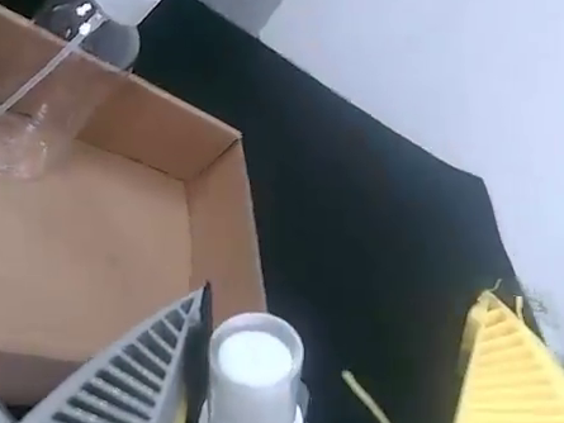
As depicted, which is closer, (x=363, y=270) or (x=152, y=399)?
(x=152, y=399)

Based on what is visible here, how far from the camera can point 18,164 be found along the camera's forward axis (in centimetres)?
28.6

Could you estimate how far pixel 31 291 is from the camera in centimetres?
26.1

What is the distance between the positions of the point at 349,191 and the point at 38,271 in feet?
1.040

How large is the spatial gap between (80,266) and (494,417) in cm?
23.6

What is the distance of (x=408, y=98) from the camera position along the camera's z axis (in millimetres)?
761

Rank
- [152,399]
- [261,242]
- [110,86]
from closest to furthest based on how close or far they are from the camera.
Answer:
[152,399] → [110,86] → [261,242]

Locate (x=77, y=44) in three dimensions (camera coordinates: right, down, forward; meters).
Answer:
(-0.082, -0.067, 0.230)

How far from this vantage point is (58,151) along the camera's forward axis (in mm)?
299

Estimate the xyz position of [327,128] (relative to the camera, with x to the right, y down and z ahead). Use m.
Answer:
(0.045, -0.082, 0.567)

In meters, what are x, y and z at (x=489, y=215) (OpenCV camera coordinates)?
(0.274, 0.006, 0.766)

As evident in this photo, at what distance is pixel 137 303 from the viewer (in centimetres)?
29.8

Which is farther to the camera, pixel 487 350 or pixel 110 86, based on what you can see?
pixel 110 86

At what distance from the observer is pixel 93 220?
12.07 inches

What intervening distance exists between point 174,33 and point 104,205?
0.202m

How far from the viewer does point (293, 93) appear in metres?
0.556

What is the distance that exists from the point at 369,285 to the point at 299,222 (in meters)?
0.080

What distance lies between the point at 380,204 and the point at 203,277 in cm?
28.8

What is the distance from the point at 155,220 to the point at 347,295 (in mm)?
172

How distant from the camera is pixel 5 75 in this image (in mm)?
263

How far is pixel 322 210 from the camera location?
47.8 cm

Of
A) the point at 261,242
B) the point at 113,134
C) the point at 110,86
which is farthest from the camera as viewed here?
the point at 261,242
